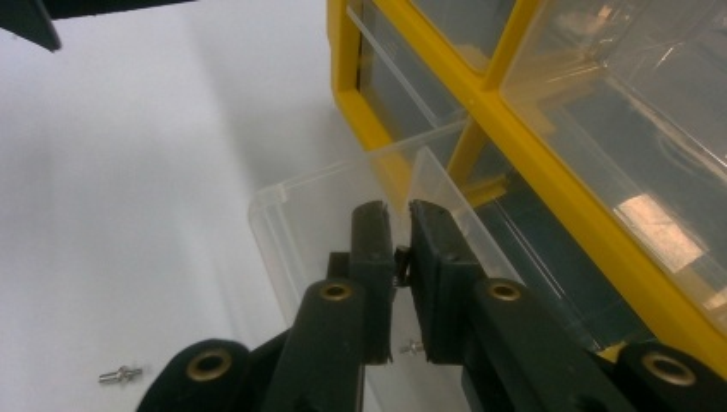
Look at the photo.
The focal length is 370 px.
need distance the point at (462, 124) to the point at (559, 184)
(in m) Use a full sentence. Taking depth into account, the point at (462, 124) and the point at (559, 184) are 0.050 meters apart.
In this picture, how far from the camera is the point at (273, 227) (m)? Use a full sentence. In this image, the depth of the point at (273, 227) is roughly 0.134 meters.
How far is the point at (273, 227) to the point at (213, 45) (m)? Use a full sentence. A straight line from the point at (273, 227) to the point at (213, 45) would be 0.282 meters long.
